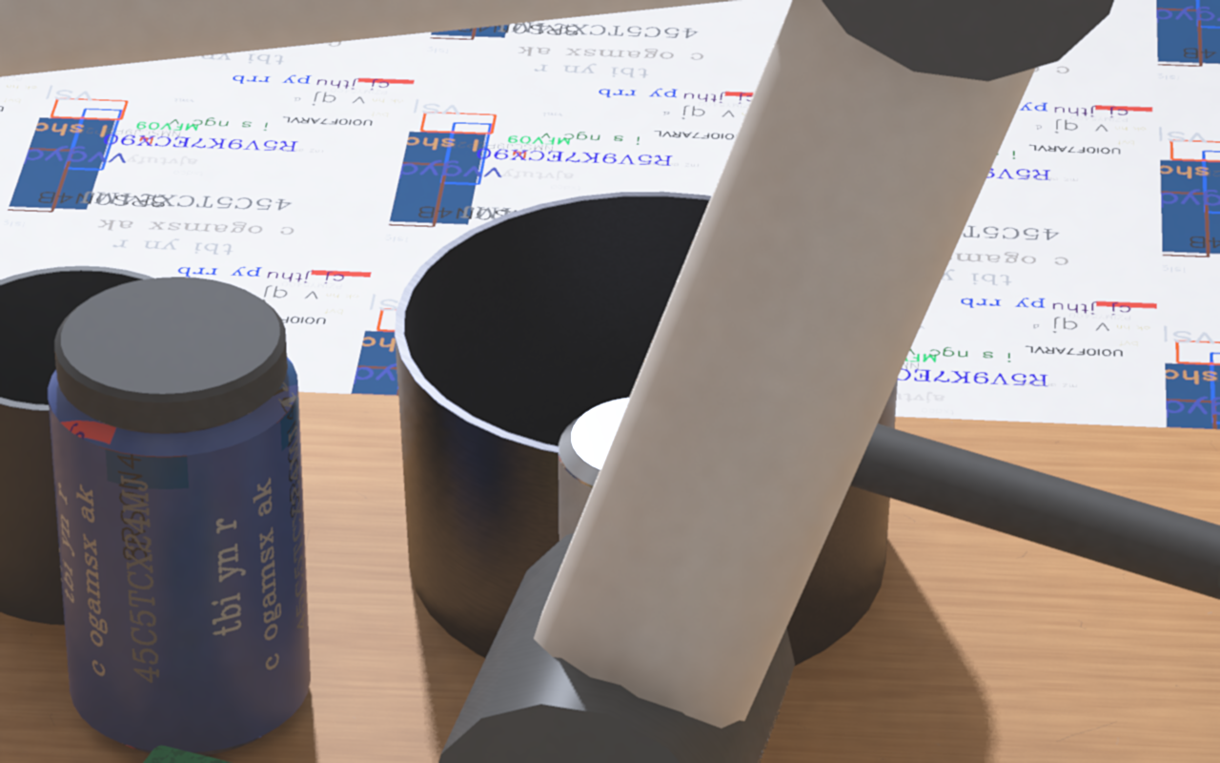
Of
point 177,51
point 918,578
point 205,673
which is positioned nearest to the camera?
point 177,51

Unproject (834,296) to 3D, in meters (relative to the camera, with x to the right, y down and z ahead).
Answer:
(0.056, -0.021, 1.259)

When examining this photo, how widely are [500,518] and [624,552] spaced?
34.9 cm

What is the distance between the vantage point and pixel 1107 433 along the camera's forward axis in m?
1.82

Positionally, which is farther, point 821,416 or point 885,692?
point 885,692

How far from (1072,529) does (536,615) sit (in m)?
0.26

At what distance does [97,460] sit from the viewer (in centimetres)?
160.0

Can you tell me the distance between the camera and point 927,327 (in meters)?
3.03

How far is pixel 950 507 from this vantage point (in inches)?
63.74

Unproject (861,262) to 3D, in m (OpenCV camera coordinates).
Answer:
(0.062, -0.029, 1.253)

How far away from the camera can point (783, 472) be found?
4.242 ft

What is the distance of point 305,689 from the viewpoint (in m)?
1.68

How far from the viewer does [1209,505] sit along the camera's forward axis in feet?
5.85

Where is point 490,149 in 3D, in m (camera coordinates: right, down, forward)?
(-0.075, -0.146, 3.209)

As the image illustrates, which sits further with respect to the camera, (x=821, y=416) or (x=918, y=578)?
(x=918, y=578)

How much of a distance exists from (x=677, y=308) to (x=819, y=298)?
48 millimetres

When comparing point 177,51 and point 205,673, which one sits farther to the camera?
point 205,673

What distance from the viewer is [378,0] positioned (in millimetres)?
1245

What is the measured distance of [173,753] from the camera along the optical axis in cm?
159.7

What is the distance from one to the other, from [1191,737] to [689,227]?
0.26 metres

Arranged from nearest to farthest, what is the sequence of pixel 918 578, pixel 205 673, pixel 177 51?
pixel 177 51, pixel 205 673, pixel 918 578

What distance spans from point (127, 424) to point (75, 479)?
0.03 meters

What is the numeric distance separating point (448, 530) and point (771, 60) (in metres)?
0.47
